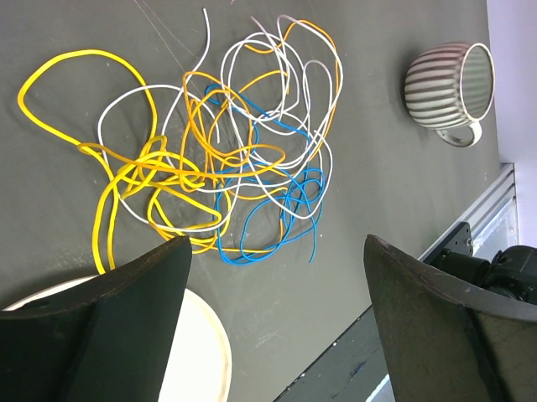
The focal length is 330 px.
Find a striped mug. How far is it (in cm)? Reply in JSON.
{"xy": [450, 79], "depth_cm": 35.5}
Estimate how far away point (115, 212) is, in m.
0.233
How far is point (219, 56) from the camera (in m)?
0.268
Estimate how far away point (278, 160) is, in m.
0.298
